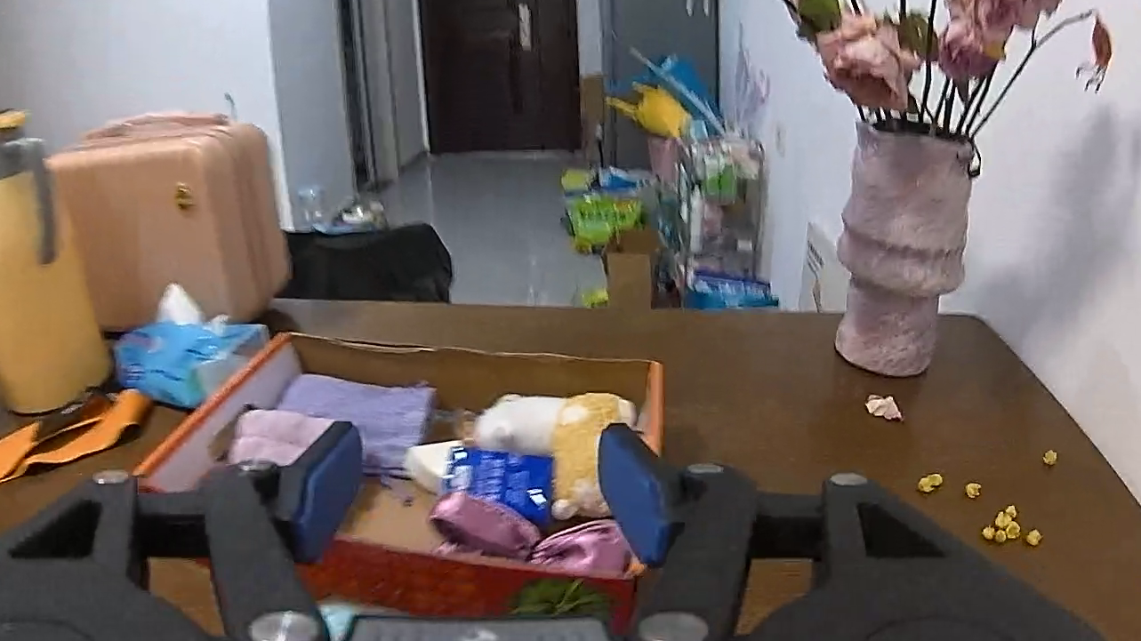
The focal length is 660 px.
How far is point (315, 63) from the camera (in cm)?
322.2
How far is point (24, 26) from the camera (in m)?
2.837
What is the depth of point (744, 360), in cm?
62.7
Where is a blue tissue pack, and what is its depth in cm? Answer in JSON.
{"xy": [502, 480], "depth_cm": 43.3}
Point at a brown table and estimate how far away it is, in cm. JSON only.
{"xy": [791, 440], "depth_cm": 49.9}
